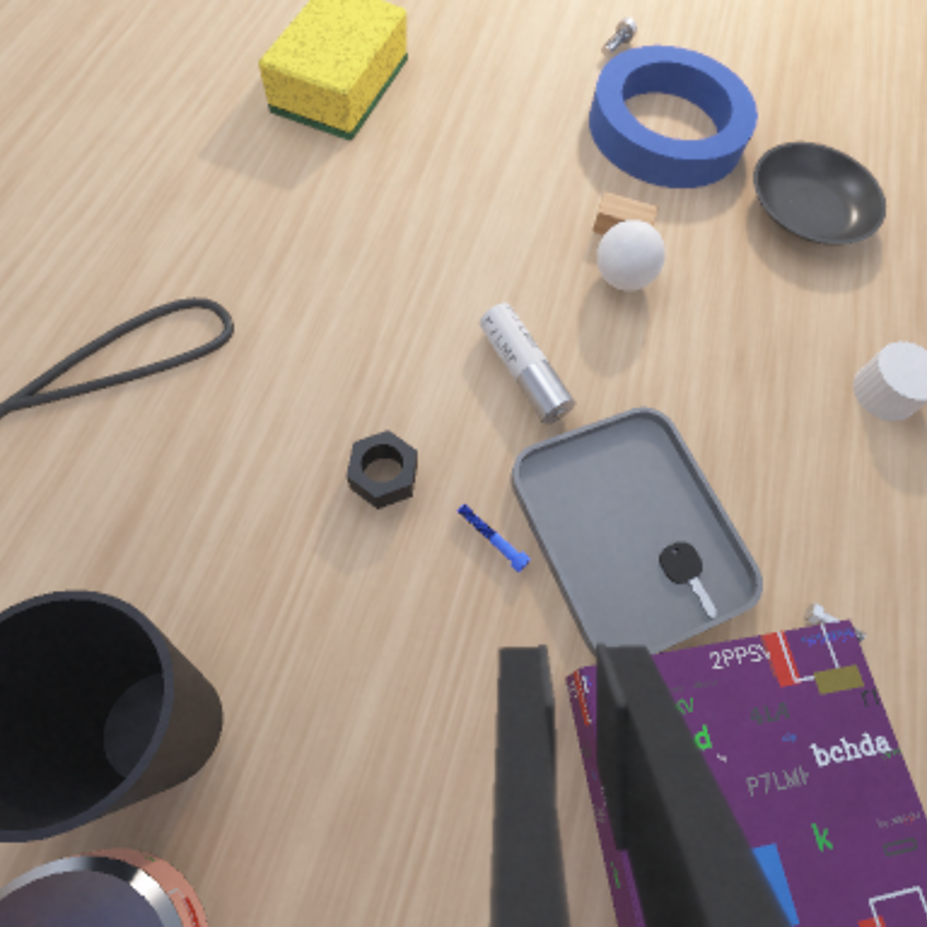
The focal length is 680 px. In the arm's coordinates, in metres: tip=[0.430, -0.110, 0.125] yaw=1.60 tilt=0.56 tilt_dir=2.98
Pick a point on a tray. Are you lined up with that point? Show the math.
Tray: at (624, 525)
Spot straight below the gripper: (481, 746)
Error right in the picture ≈ 0.073 m
Error up in the picture ≈ 0.105 m
Picture right, in the arm's axes = (cos(yaw), sin(yaw)) = (cos(1.60), sin(1.60)) = (-0.029, 1.000)
Picture up, in the arm's axes = (-sin(yaw), cos(yaw)) = (-1.000, -0.029)
Move = error right * picture right + error up * picture up = 0.073 * (-0.029, 1.000) + 0.105 * (-1.000, -0.029) = (-0.107, 0.070) m
Target = tip + move = (0.430, -0.110) + (-0.107, 0.070) = (0.323, -0.040) m
Length of the move = sqrt((-0.107)^2 + 0.070^2) = 0.128 m
Lined up (within 0.02 m)? 0.128 >= 0.02, so no
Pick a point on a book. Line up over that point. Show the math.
Book: at (797, 778)
Spot straight below the gripper: (481, 746)
Error right in the picture ≈ 0.127 m
Error up in the picture ≈ -0.014 m
Picture right, in the arm's axes = (cos(yaw), sin(yaw)) = (cos(1.60), sin(1.60)) = (-0.029, 1.000)
Picture up, in the arm's axes = (-sin(yaw), cos(yaw)) = (-1.000, -0.029)
Move = error right * picture right + error up * picture up = 0.127 * (-0.029, 1.000) + (-0.014) * (-1.000, -0.029) = (0.010, 0.127) m
Target = tip + move = (0.430, -0.110) + (0.010, 0.127) = (0.440, 0.017) m
Length of the move = sqrt(0.010^2 + 0.127^2) = 0.127 m
Already lined up (within 0.02 m)? 0.127 >= 0.02, so no
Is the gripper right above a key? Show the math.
Key: at (686, 570)
Spot straight below the gripper: (481, 746)
Error right in the picture ≈ 0.102 m
Error up in the picture ≈ 0.080 m
Picture right, in the arm's axes = (cos(yaw), sin(yaw)) = (cos(1.60), sin(1.60)) = (-0.029, 1.000)
Picture up, in the arm's axes = (-sin(yaw), cos(yaw)) = (-1.000, -0.029)
Move = error right * picture right + error up * picture up = 0.102 * (-0.029, 1.000) + 0.080 * (-1.000, -0.029) = (-0.083, 0.100) m
Target = tip + move = (0.430, -0.110) + (-0.083, 0.100) = (0.347, -0.010) m
Length of the move = sqrt((-0.083)^2 + 0.100^2) = 0.130 m
Lined up (within 0.02 m)? 0.130 >= 0.02, so no
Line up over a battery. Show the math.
Battery: at (527, 363)
Spot straight below the gripper: (481, 746)
Error right in the picture ≈ 0.023 m
Error up in the picture ≈ 0.188 m
Picture right, in the arm's axes = (cos(yaw), sin(yaw)) = (cos(1.60), sin(1.60)) = (-0.029, 1.000)
Picture up, in the arm's axes = (-sin(yaw), cos(yaw)) = (-1.000, -0.029)
Move = error right * picture right + error up * picture up = 0.023 * (-0.029, 1.000) + 0.188 * (-1.000, -0.029) = (-0.189, 0.018) m
Target = tip + move = (0.430, -0.110) + (-0.189, 0.018) = (0.241, -0.092) m
Length of the move = sqrt((-0.189)^2 + 0.018^2) = 0.190 m
Already lined up (within 0.02 m)? 0.190 >= 0.02, so no
